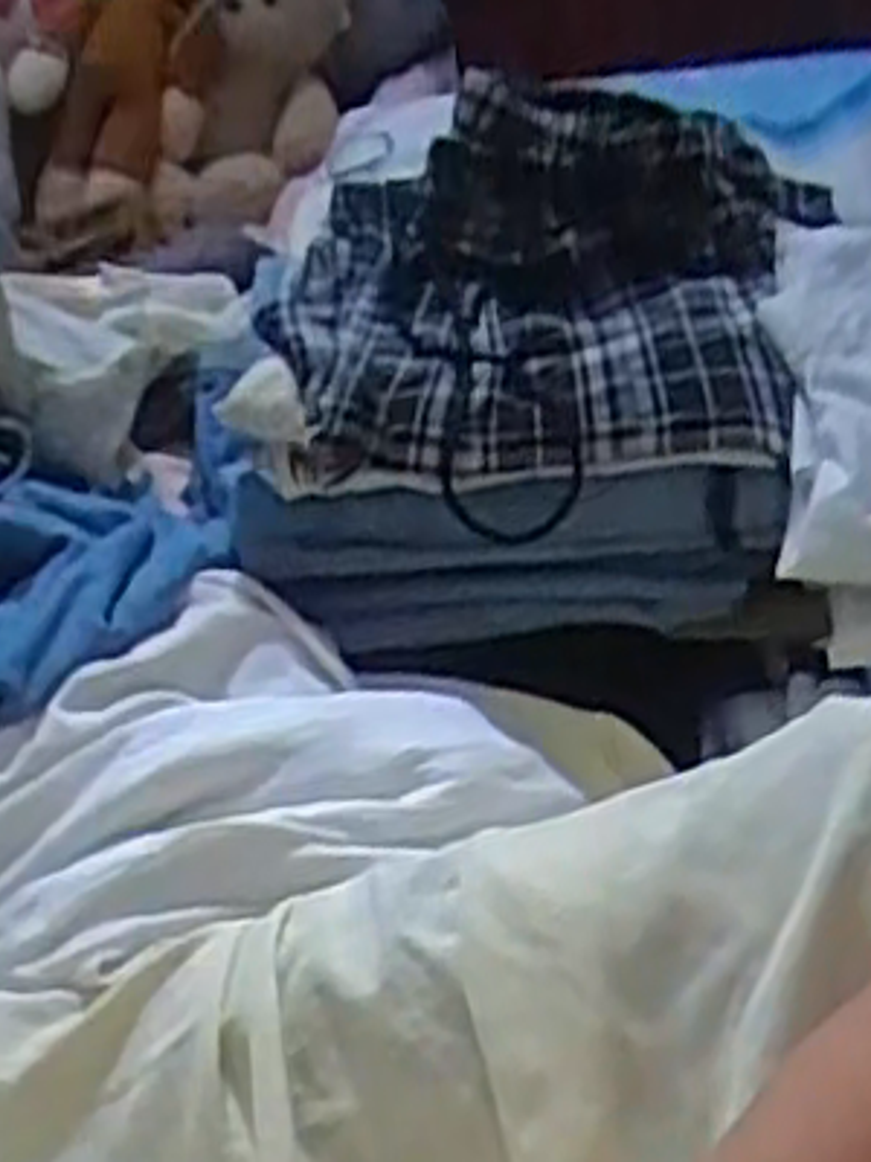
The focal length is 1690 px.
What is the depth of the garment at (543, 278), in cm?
79.6
